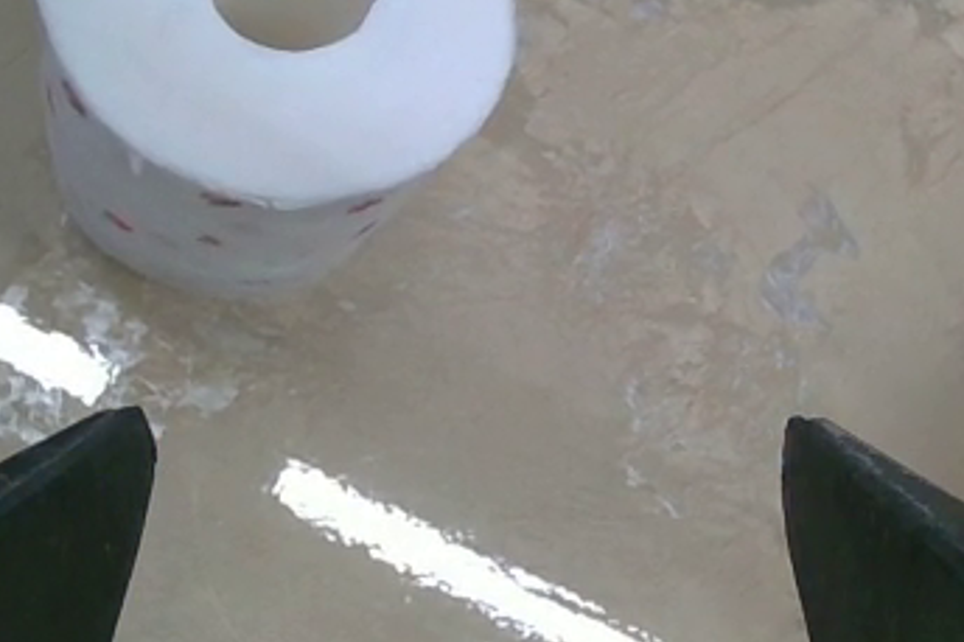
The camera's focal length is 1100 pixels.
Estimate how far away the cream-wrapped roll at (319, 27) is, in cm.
25.2
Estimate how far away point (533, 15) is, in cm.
40.8
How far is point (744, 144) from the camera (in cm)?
43.0
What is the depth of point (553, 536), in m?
0.363
